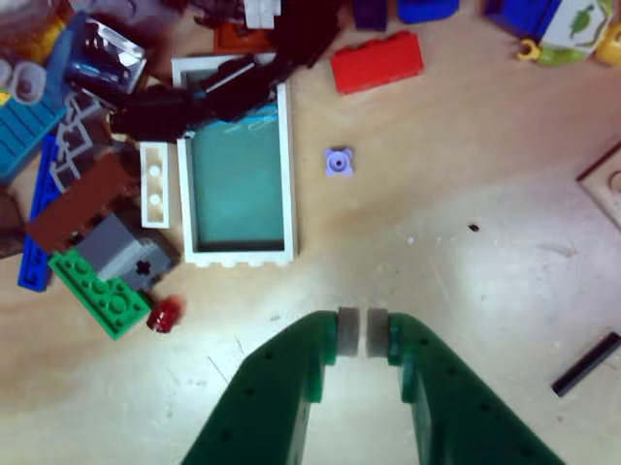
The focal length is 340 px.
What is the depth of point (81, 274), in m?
0.100
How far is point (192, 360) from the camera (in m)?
0.103
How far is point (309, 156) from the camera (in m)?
0.094
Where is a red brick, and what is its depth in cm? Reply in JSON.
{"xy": [377, 61], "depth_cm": 8.6}
